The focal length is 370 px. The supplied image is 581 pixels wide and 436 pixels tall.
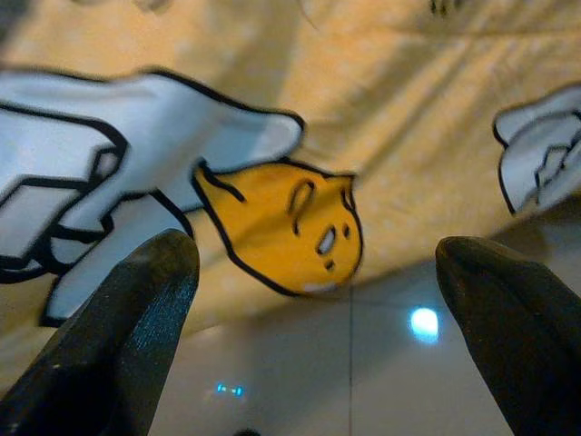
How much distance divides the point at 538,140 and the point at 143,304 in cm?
41.2

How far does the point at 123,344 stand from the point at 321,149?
0.249 metres

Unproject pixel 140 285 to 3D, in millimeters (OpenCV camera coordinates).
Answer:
(-29, 13, 72)

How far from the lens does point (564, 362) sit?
0.060m

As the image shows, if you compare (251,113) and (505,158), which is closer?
(251,113)

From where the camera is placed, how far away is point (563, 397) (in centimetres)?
6.1

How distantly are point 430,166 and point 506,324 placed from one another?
0.286m

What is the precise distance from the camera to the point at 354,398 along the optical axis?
0.618 meters

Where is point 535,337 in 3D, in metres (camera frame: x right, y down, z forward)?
(0.045, 0.022, 0.066)

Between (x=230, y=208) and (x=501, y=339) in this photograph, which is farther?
(x=230, y=208)

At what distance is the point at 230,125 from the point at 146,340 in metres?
0.205

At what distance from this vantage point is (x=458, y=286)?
0.092 meters

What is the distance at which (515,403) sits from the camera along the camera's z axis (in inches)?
2.87

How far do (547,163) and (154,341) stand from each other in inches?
16.71

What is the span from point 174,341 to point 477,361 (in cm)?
7.2

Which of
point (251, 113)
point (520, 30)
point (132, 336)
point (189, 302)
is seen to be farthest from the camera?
point (520, 30)

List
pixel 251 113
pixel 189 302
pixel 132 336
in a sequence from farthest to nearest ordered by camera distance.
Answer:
pixel 251 113 → pixel 189 302 → pixel 132 336

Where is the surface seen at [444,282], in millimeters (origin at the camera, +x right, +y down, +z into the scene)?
(42, 18, 100)

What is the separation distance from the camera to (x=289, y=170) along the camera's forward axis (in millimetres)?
288

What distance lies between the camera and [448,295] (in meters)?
0.098

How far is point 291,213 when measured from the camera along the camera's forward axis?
29.9 centimetres

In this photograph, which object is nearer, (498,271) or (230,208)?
(498,271)

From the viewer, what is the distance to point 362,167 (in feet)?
1.022
